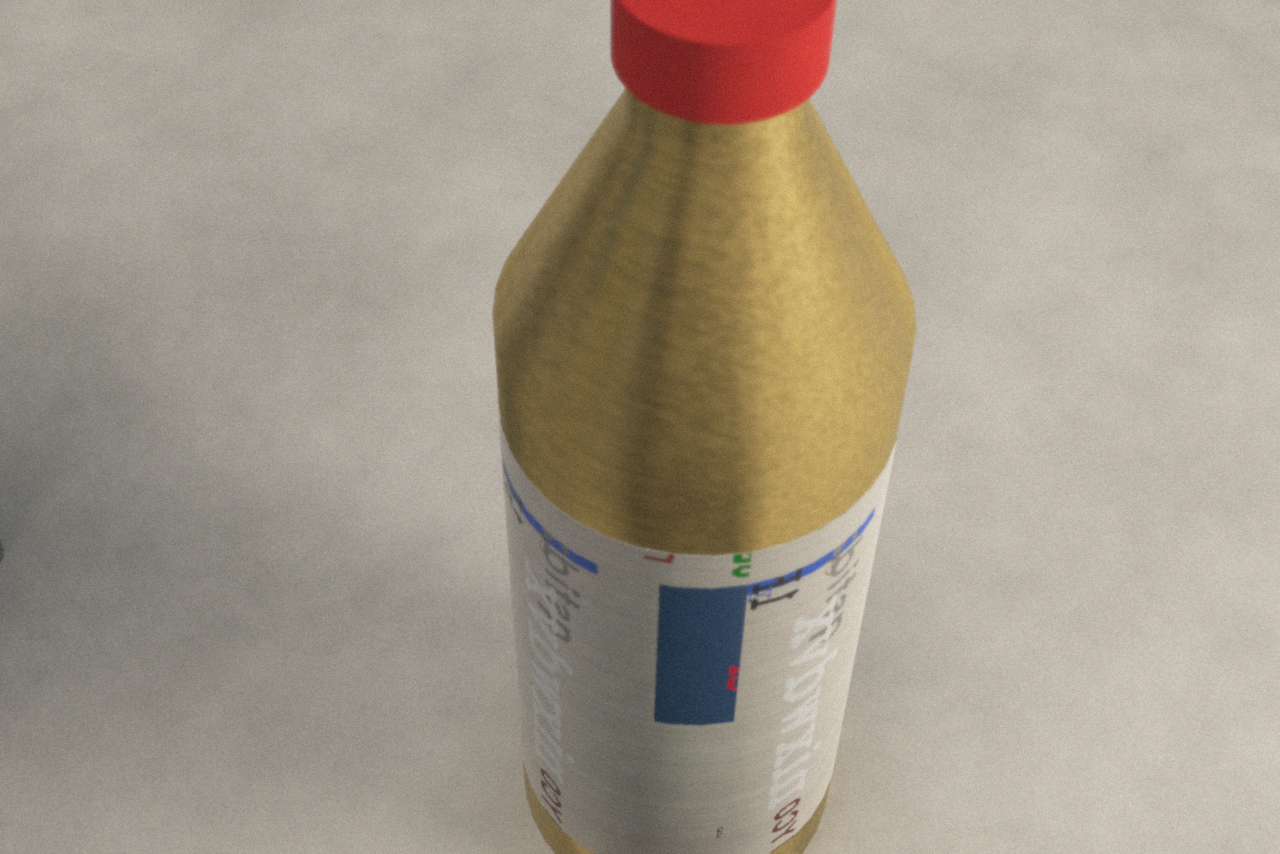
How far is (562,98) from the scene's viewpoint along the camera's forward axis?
541mm

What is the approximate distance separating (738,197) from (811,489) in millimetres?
50

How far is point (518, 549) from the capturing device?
31.0 cm

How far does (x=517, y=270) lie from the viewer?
0.909 ft

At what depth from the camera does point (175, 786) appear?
1.277ft

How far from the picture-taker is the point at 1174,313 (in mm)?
486

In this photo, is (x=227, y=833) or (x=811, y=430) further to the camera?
(x=227, y=833)

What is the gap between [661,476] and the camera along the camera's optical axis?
26.5 centimetres

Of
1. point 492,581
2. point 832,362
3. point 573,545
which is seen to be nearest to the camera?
point 832,362

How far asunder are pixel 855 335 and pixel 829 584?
5.2 centimetres

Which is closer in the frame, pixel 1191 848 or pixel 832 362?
pixel 832 362

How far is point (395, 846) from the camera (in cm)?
38.1

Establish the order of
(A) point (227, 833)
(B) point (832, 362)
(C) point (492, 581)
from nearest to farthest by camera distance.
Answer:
(B) point (832, 362) → (A) point (227, 833) → (C) point (492, 581)

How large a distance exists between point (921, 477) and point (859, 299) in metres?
0.19

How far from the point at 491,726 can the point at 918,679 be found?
97 mm

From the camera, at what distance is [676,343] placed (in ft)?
0.84

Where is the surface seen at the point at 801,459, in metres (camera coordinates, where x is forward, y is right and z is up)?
(0.265, 0.024, -0.005)

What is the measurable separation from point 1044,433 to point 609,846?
0.17 metres

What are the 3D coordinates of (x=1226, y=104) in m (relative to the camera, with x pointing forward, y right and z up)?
(0.544, 0.177, 0.097)

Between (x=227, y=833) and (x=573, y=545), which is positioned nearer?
(x=573, y=545)

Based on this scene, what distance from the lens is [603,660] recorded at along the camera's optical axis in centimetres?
30.8

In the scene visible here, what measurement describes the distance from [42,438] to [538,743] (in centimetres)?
17.4

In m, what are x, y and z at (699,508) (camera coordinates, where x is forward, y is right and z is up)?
(0.269, 0.009, -0.012)
